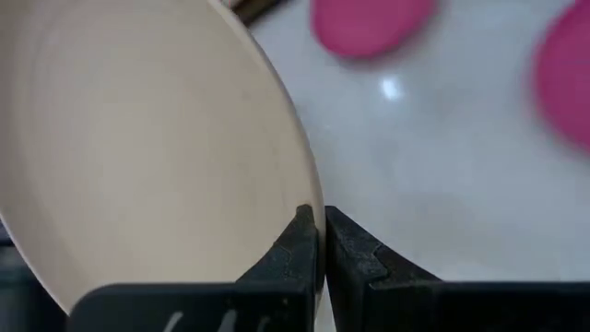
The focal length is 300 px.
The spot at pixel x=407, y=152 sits 39 cm from the camera.
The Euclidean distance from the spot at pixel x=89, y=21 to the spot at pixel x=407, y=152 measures 36 cm.
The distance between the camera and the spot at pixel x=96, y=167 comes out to 16 cm.
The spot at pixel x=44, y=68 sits 14 cm from the camera.
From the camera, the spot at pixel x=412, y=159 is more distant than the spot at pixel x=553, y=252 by 9 cm.
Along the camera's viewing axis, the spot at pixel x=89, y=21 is 13 cm out.
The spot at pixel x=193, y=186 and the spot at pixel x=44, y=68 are 9 cm apart.
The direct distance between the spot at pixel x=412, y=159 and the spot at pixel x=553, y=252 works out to 17 cm.
